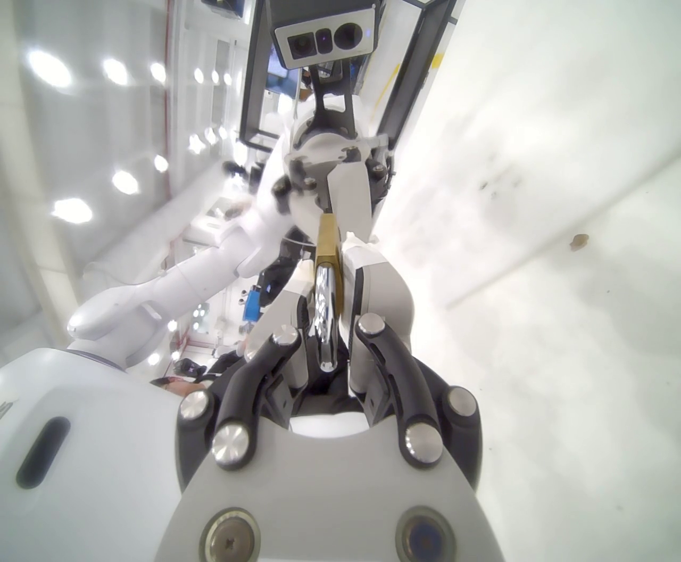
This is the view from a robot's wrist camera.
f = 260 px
- Say whether point (367, 345) sits closer to the lens than point (137, 56) does. (Y/N)
- Y
- How far do you reckon point (96, 407) is from point (146, 113)? Answer in millimetres.
- around 4932 millimeters
- Given point (146, 113) and point (483, 483), return the one closer to the camera.
- point (483, 483)
- Please tell me the depth of point (513, 9) as seen from the camera. Answer in millimetres.
- around 283 millimeters
- What's the camera's distance to point (190, 18)? Answer in millimetres.
- around 3626 millimeters
- Please tell me the depth of point (96, 407) as seen from the camera. Answer in millimetres.
- around 268 millimeters
